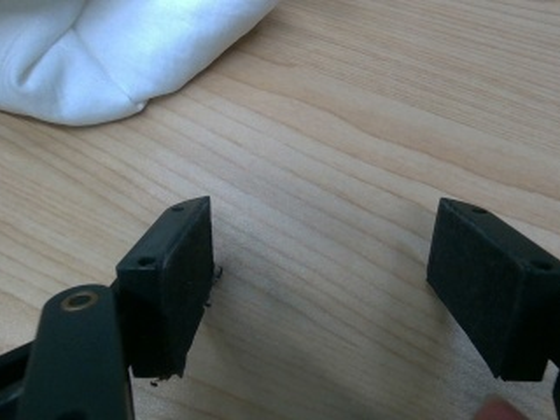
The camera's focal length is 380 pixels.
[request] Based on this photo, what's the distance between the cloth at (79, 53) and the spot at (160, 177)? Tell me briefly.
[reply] That's roughly 5.4 centimetres.
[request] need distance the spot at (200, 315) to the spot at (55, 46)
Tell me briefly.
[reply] It comes to 10.8 centimetres.
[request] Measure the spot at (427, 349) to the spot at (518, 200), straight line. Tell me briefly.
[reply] 5.9 centimetres or so.
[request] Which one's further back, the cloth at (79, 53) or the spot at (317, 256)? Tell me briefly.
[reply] Looks like the cloth at (79, 53).
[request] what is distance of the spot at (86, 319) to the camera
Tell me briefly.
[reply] Looks like 6.0 centimetres.
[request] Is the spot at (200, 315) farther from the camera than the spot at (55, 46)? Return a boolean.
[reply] false
